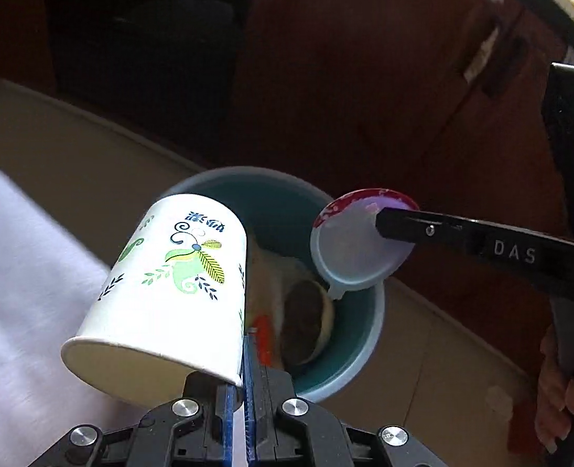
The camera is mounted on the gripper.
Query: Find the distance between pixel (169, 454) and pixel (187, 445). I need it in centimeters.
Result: 0.8 centimetres
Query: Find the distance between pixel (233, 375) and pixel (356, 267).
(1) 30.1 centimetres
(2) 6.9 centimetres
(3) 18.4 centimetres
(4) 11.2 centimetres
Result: (4)
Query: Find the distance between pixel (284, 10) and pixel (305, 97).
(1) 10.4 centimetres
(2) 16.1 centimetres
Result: (2)
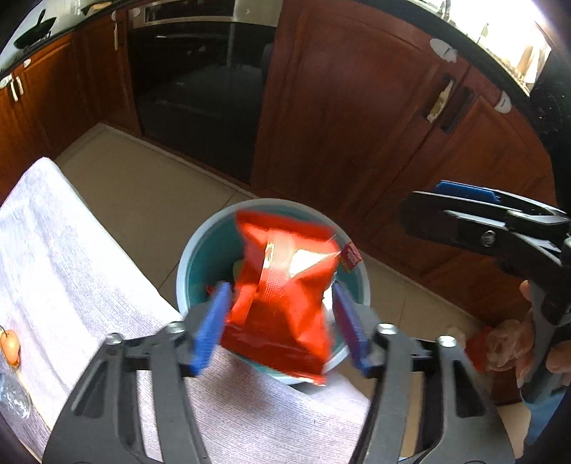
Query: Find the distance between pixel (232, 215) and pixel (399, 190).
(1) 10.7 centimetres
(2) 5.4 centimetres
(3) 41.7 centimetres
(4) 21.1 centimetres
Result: (3)
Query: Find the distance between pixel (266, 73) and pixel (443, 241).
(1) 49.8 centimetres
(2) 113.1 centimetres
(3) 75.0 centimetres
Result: (1)
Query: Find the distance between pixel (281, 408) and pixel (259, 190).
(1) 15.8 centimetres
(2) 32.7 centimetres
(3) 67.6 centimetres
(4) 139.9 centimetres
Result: (3)
